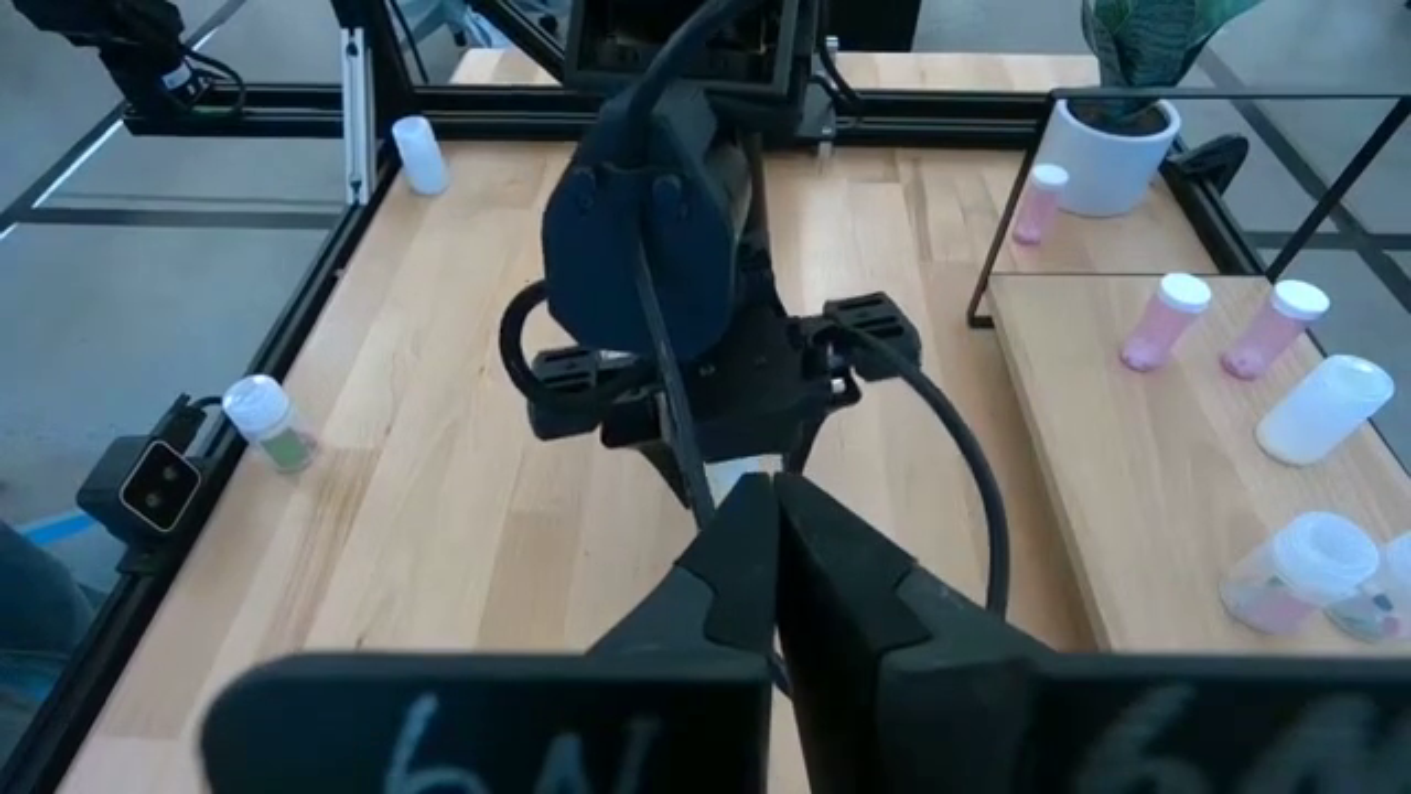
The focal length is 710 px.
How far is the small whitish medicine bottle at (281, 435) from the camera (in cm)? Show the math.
Actual size: about 6.6 cm
Endpoints: (239, 382), (305, 465)
Size in the image = sqrt((305 - 239)^2 + (465 - 382)^2) = 106 px
Depth = focal length * actual size / size in the image = 710 * 6.6 / 106 = 44.2 cm
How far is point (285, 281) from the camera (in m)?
1.826
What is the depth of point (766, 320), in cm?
28.3
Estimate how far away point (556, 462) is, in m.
0.466
